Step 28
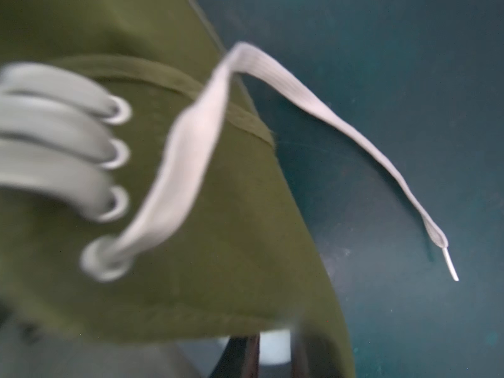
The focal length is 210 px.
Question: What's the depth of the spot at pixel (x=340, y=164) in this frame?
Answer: Around 4.9 inches.

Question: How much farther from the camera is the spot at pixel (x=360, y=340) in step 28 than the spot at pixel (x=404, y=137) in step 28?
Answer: It's 0.8 inches deeper.

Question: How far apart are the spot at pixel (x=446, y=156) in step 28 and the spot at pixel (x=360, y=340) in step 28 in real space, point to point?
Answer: ~4.9 inches

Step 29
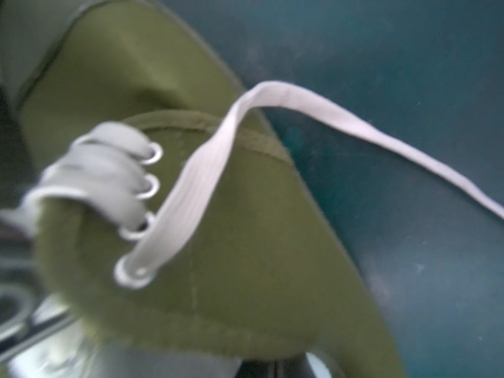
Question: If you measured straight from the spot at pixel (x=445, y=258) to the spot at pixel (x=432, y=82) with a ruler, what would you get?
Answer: Estimated: 3.6 inches.

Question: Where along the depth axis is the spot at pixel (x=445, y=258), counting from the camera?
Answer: Close to 4.4 inches.

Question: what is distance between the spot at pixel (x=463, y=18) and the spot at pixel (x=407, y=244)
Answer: Just about 4.4 inches.

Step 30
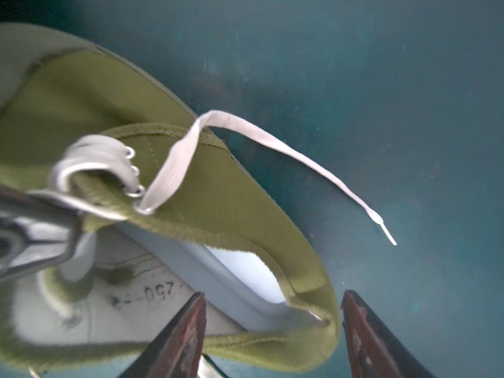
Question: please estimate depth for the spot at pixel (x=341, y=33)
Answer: That's 6.8 inches.

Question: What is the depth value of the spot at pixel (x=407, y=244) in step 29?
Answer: That's 4.6 inches.

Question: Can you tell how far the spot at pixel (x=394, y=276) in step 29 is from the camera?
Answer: It's roughly 4.7 inches from the lens.

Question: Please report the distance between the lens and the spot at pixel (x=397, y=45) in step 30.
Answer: Close to 6.9 inches.

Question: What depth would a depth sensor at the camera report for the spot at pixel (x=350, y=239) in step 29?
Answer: About 4.8 inches.

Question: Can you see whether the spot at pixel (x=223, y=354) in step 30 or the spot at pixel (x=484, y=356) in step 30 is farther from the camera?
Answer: Looks like the spot at pixel (x=484, y=356) in step 30.

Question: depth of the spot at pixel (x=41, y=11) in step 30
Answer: It's about 6.4 inches away.

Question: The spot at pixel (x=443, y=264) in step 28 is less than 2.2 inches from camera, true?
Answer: no

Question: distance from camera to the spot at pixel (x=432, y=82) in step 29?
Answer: It's about 4.1 inches away.

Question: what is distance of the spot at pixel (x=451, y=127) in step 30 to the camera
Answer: Looks like 7.1 inches.

